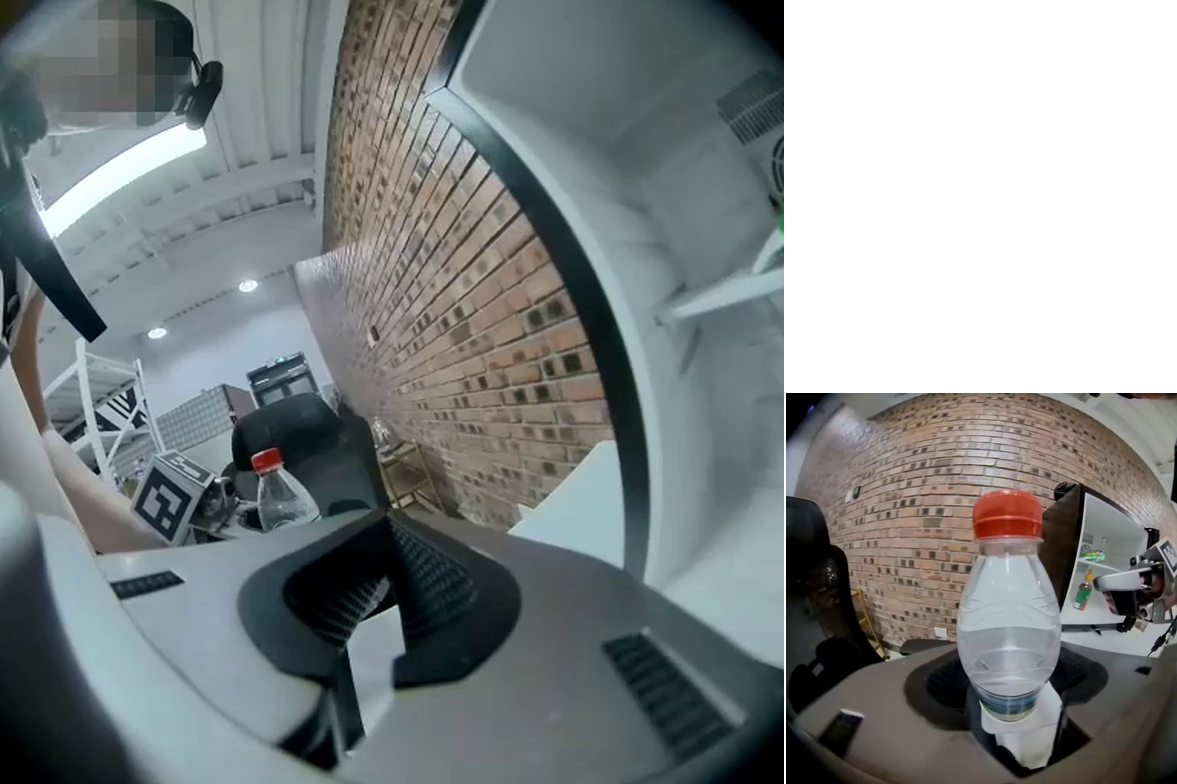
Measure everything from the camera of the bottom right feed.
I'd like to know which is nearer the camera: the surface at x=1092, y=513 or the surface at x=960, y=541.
the surface at x=1092, y=513
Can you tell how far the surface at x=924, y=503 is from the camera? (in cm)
roughly 53.9 centimetres
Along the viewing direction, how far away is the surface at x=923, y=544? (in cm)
roughly 62.0 centimetres
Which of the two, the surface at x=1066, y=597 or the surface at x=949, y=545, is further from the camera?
the surface at x=949, y=545
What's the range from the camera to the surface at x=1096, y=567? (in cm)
roughly 40.1 centimetres
